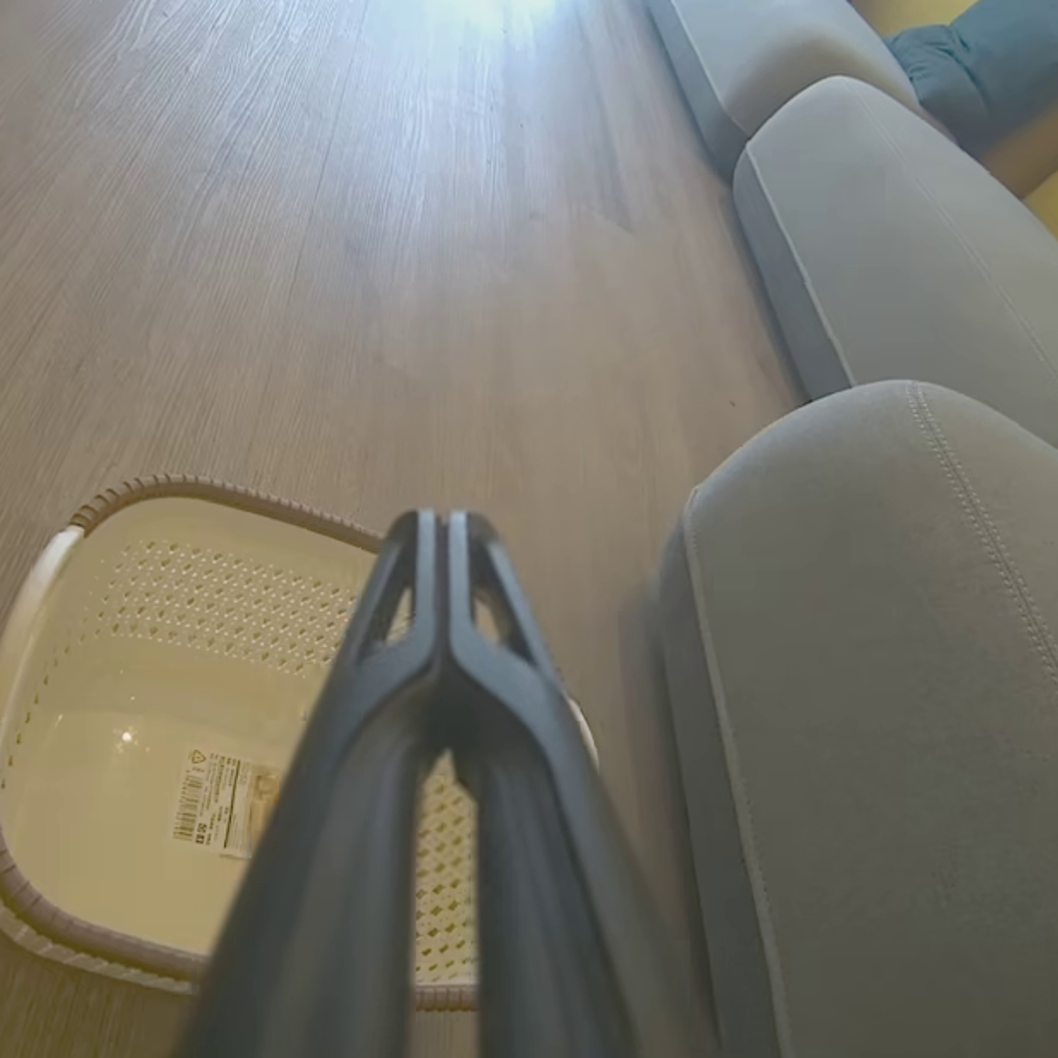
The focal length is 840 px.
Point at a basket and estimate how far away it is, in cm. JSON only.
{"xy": [185, 600], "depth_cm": 50.1}
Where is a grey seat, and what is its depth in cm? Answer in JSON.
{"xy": [1022, 891], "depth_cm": 40.8}
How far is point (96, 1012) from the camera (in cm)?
41.2
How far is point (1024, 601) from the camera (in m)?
0.492
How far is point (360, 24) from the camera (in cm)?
130.0
